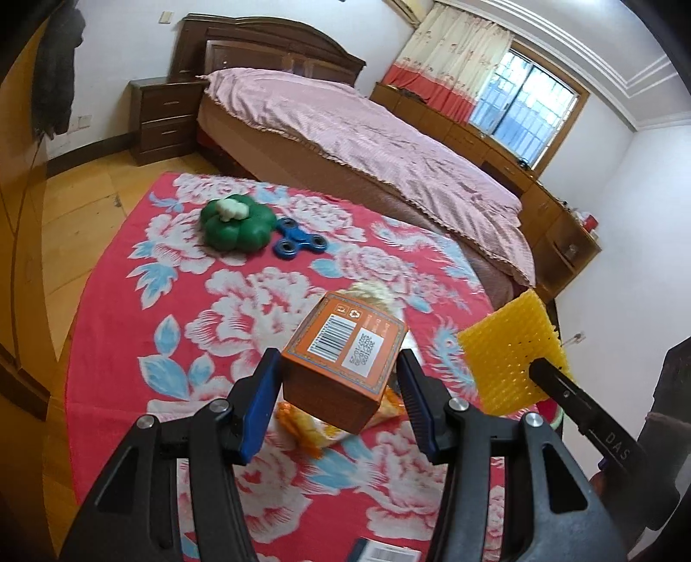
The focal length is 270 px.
For the small orange cardboard box at (339, 359), the width is 4 centimeters.
The estimated depth of the small orange cardboard box at (339, 359) from the camera is 10 centimeters.
